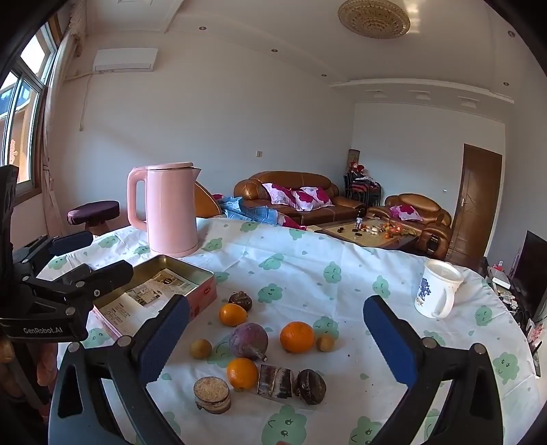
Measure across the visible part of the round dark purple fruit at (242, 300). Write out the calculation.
Actual span ≈ 3.8 cm
Endpoints: (231, 295), (252, 305)
Span in pixels = √((252 − 231)² + (305 − 295)²) = 23 px
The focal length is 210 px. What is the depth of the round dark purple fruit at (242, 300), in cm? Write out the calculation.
Depth = focal length × actual span / span in pixels = 210 × 3.8 / 23 = 34.7 cm
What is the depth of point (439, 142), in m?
2.825
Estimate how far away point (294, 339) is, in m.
0.250
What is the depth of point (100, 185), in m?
1.709
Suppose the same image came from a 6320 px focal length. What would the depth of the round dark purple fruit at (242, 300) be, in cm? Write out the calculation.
Depth = focal length × actual span / span in pixels = 6320 × 3.8 / 23 = 1044.2 cm
